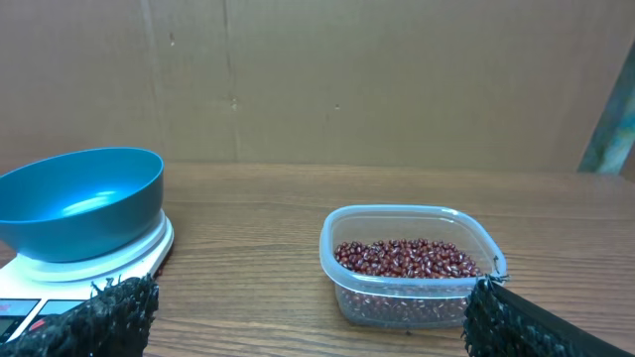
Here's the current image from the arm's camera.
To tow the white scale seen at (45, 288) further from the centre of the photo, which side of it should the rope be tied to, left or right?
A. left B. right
A

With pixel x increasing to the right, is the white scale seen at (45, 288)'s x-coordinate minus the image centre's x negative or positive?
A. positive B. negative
B

